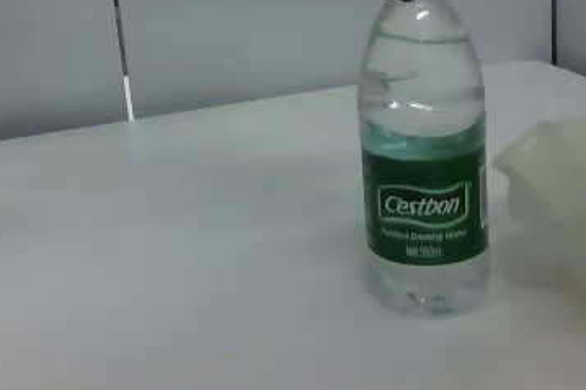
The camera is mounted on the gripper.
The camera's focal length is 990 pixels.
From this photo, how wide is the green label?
0.056 m.
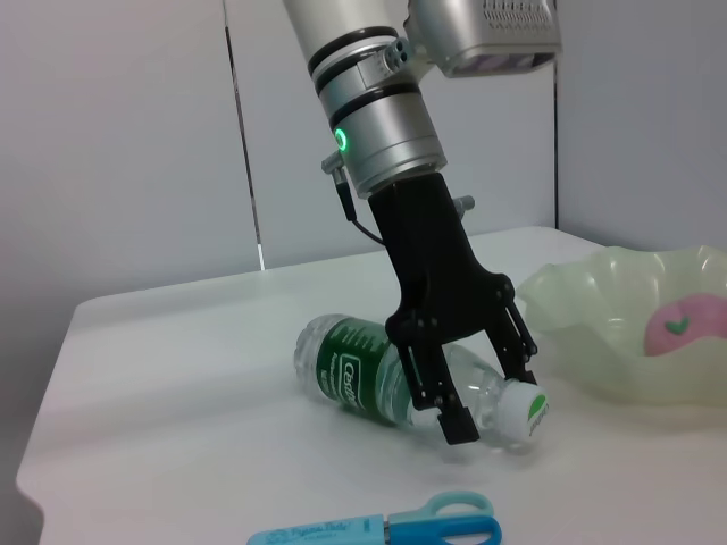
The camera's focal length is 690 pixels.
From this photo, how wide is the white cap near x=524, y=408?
0.026 m.
